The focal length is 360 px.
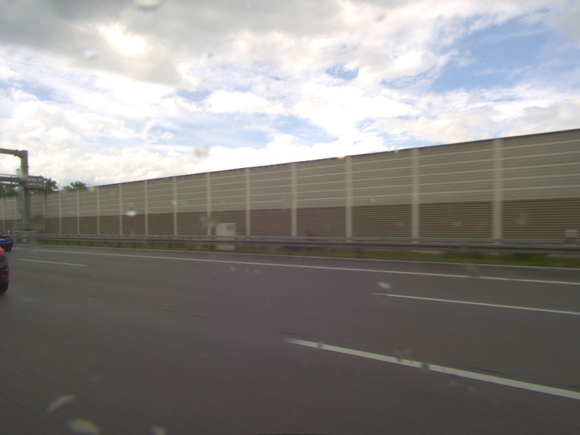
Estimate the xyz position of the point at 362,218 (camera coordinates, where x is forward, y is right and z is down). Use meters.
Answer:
(21.76, 4.41, 0.03)

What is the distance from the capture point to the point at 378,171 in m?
21.4

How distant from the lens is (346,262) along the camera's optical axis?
48.7 feet

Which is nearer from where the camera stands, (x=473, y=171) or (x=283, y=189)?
(x=473, y=171)

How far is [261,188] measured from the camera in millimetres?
26010

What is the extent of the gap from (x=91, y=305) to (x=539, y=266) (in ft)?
50.2

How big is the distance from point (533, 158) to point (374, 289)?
13754 mm

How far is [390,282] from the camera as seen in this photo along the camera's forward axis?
31.7 ft

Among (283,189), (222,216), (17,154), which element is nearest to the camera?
(283,189)

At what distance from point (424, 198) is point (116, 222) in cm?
2923

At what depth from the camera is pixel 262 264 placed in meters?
14.4

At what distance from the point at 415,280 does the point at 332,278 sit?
7.56 feet

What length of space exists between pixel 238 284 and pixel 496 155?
1540cm

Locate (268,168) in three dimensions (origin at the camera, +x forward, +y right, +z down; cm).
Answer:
(2572, -160, -337)

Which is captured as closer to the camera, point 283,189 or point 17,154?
point 283,189

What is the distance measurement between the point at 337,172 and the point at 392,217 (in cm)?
453

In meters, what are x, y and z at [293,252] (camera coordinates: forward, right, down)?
(21.85, 0.23, 2.09)

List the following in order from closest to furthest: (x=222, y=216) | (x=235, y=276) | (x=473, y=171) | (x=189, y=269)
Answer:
(x=235, y=276)
(x=189, y=269)
(x=473, y=171)
(x=222, y=216)

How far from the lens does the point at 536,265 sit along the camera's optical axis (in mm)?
13912

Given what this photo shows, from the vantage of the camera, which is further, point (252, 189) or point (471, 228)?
point (252, 189)

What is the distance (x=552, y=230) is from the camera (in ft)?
55.2

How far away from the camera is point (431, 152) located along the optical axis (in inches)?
778

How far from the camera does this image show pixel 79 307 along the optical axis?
6.78m
